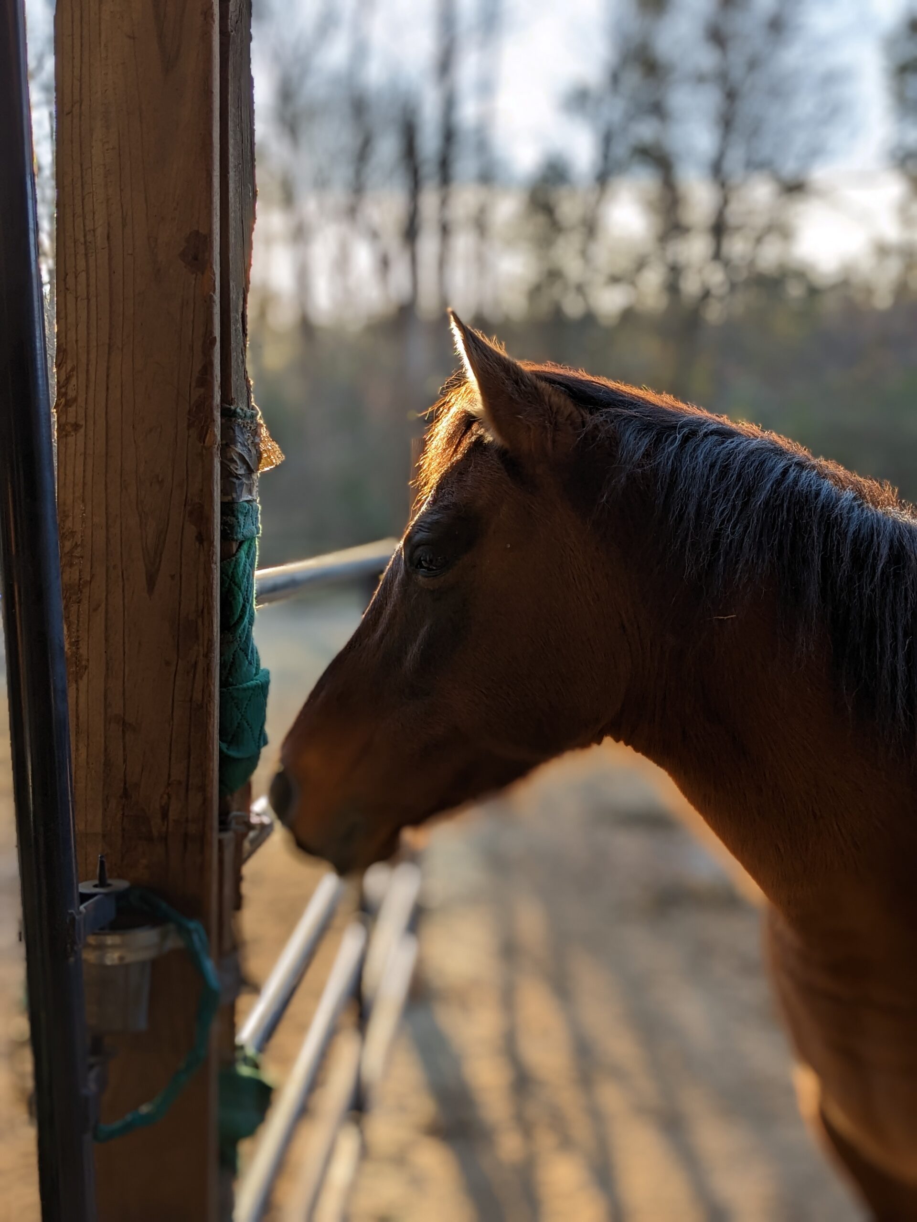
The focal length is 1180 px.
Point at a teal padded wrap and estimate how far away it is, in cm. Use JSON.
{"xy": [240, 650], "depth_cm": 119.7}
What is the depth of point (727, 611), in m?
1.280
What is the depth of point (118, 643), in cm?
113.0
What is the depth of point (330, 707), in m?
1.383
